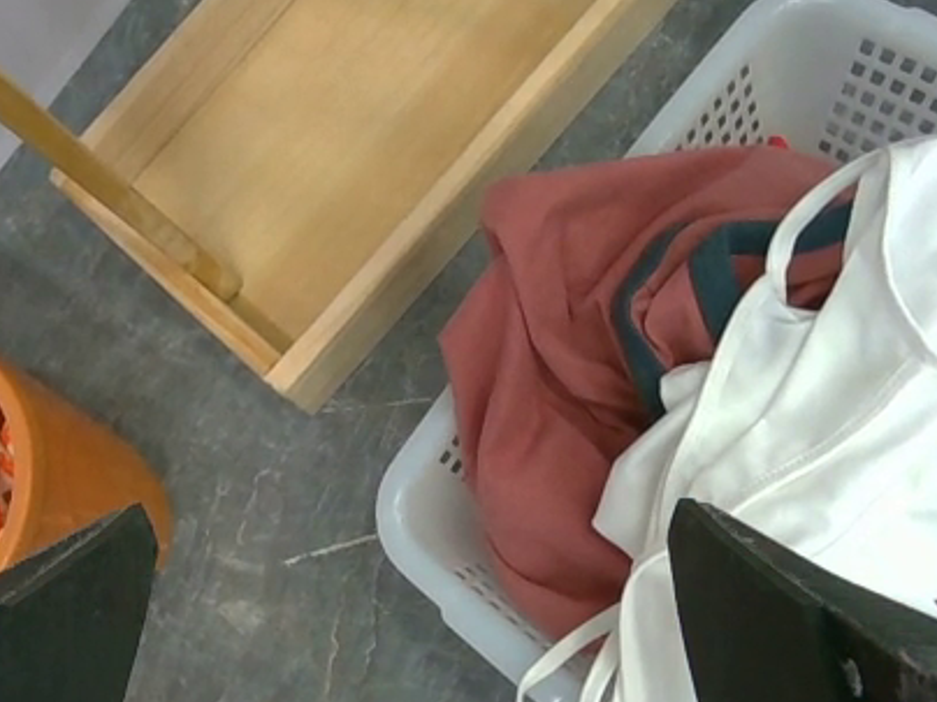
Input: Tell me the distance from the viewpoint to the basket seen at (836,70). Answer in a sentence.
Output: In this image, the depth of the basket seen at (836,70) is roughly 44.8 cm.
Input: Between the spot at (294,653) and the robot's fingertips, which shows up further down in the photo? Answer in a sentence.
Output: The spot at (294,653) is further down in the photo.
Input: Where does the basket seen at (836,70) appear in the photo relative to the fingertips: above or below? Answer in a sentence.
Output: The basket seen at (836,70) appears above the fingertips in the photo.
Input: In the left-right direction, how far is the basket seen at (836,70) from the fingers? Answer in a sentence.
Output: Lining my fingers up with the basket seen at (836,70) takes a sideways move of 20.9 cm to the right.
